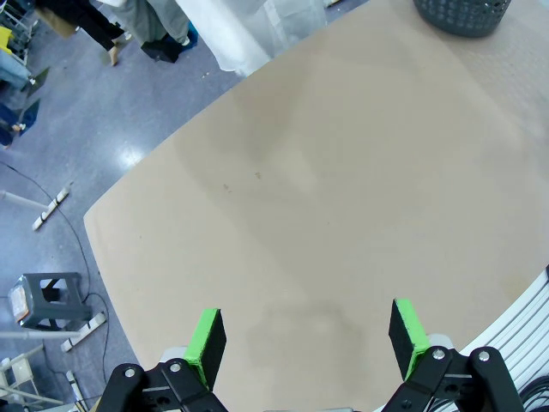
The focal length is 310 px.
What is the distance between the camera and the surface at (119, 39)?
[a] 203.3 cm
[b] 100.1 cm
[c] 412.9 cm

a

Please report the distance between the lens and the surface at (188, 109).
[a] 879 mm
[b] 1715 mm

b

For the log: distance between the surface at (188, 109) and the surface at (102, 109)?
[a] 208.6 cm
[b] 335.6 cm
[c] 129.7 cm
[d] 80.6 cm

d

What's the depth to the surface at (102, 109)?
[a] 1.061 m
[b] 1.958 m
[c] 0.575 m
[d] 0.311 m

b

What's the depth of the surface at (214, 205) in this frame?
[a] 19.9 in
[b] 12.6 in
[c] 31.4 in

a

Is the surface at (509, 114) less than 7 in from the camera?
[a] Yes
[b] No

b

